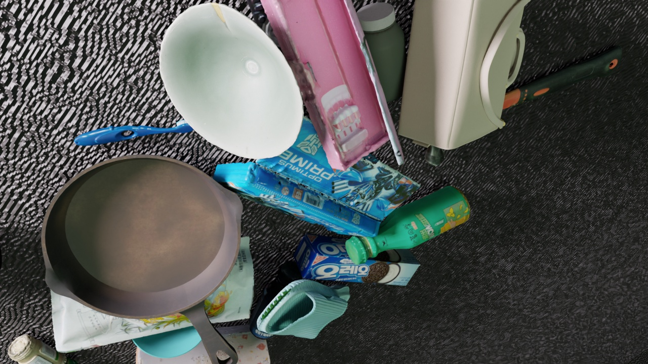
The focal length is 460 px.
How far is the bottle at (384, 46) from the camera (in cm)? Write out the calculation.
Edges: (369, 4), (400, 96)
Actual span: about 11.6 cm
Apparent span = sqrt((400 - 369)^2 + (96 - 4)^2) = 97 px
Depth = focal length * actual span / apparent span = 460 * 11.6 / 97 = 55.0 cm
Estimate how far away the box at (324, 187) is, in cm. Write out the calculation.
Edges: (213, 176), (419, 187)
Actual span: about 27.7 cm
Apparent span = sqrt((419 - 213)^2 + (187 - 176)^2) = 206 px
Depth = focal length * actual span / apparent span = 460 * 27.7 / 206 = 61.9 cm
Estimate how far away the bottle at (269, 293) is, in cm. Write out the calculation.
Edges: (294, 262), (256, 337)
Actual span: about 14.5 cm
Apparent span = sqrt((294 - 256)^2 + (337 - 262)^2) = 84 px
Depth = focal length * actual span / apparent span = 460 * 14.5 / 84 = 79.4 cm
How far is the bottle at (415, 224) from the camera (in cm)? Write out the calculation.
Edges: (349, 256), (466, 198)
Actual span: about 21.3 cm
Apparent span = sqrt((466 - 349)^2 + (256 - 198)^2) = 131 px
Depth = focal length * actual span / apparent span = 460 * 21.3 / 131 = 74.8 cm
